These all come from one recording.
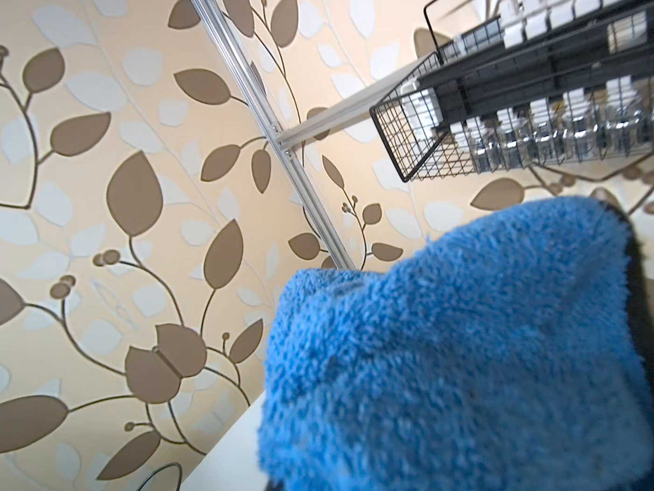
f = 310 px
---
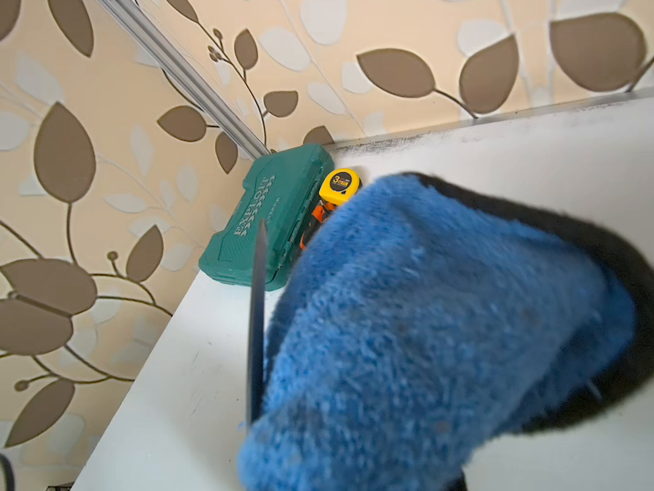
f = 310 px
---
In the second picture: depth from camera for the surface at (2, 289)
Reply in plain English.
The surface at (2, 289) has a depth from the camera of 508 mm.
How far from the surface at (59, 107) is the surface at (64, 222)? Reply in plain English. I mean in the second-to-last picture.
The distance separating the surface at (64, 222) and the surface at (59, 107) is roughly 192 mm.
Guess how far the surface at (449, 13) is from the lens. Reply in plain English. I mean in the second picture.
The distance from the camera to the surface at (449, 13) is 348 mm.
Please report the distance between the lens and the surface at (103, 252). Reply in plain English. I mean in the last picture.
The z-distance from the camera to the surface at (103, 252) is 595 mm.
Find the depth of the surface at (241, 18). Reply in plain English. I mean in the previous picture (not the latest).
The distance between the lens and the surface at (241, 18) is 654 mm.
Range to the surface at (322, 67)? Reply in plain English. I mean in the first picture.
The surface at (322, 67) sits 571 mm from the camera.
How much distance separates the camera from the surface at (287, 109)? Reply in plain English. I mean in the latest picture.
The range from the camera to the surface at (287, 109) is 605 mm.
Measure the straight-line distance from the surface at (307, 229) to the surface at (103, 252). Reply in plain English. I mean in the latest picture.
Between the surface at (307, 229) and the surface at (103, 252), the distance is 410 mm.
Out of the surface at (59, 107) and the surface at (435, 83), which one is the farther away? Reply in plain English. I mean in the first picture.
Comparing the surface at (59, 107) with the surface at (435, 83), the object at greater depth is the surface at (59, 107).
